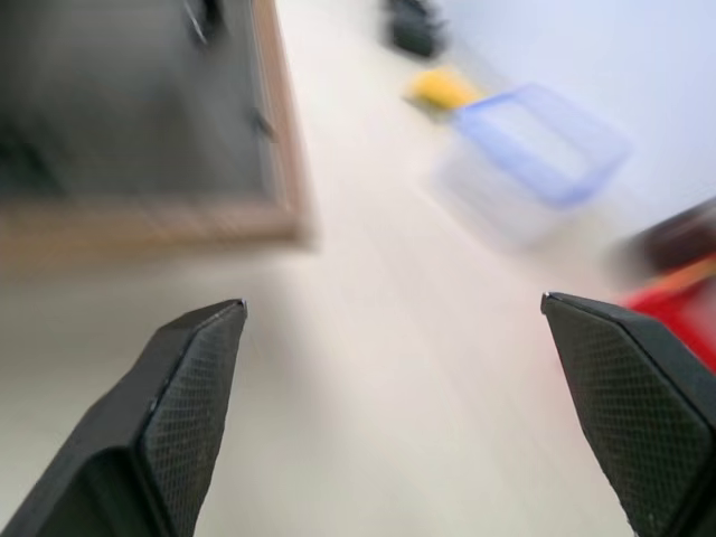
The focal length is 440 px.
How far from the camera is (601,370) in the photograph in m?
0.079

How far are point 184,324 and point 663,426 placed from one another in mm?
78

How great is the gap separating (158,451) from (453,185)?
0.408 meters

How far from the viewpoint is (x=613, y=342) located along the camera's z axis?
7.6cm

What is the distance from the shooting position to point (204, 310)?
0.090 meters

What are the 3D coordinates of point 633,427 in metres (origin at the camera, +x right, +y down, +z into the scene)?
(0.045, 0.026, 0.070)

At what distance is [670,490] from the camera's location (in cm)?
6.2

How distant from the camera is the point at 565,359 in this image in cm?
9.4

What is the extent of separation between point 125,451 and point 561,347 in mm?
85

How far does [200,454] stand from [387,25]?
620 mm

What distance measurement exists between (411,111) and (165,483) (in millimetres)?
513

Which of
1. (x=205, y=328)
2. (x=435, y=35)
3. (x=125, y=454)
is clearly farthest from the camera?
(x=435, y=35)

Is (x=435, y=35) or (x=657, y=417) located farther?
(x=435, y=35)

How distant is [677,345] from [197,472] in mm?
80

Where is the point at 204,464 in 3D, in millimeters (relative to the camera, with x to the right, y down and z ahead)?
(-25, 33, 74)

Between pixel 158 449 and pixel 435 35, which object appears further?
pixel 435 35

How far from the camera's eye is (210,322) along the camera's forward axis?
3.25 inches

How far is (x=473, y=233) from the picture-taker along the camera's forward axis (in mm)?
422

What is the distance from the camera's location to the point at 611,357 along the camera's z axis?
7.6 cm

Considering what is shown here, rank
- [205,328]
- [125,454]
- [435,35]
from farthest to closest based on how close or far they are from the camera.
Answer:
1. [435,35]
2. [205,328]
3. [125,454]

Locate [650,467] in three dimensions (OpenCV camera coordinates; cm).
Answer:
(4.5, 3.0, 6.6)

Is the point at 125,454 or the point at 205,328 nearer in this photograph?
the point at 125,454

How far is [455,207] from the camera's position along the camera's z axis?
43.0 cm
